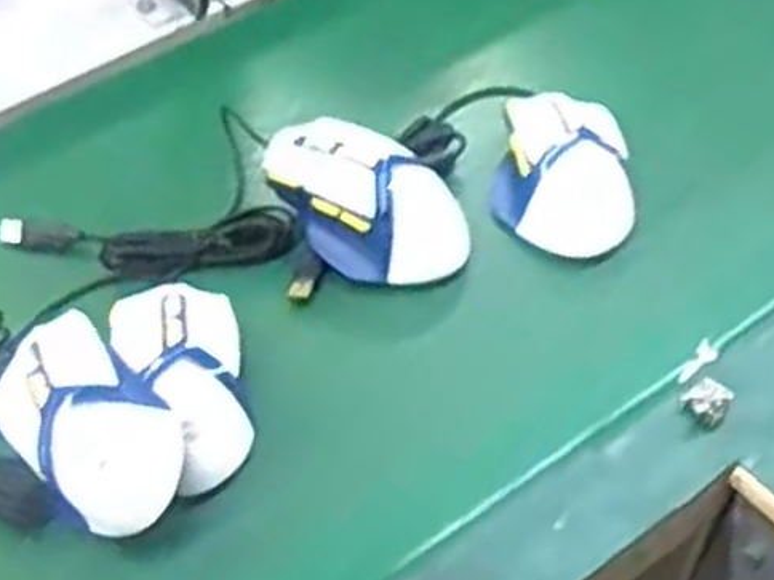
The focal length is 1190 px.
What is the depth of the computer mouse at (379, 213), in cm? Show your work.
Edge pixels: (267, 143), (467, 263)
Physical size: about 12.8 cm
Size in the image = sqrt((467 - 267)^2 + (263 - 143)^2) = 233 px
Depth = focal length * physical size / size in the image = 1190 * 12.8 / 233 = 65.4 cm
